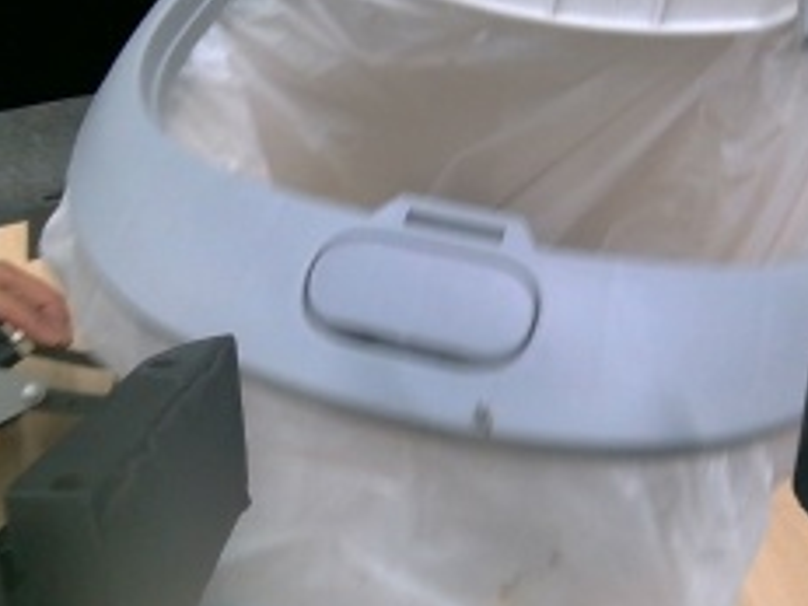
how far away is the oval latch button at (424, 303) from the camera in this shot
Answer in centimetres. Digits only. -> 13.2
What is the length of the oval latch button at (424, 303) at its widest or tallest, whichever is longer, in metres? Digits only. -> 0.041
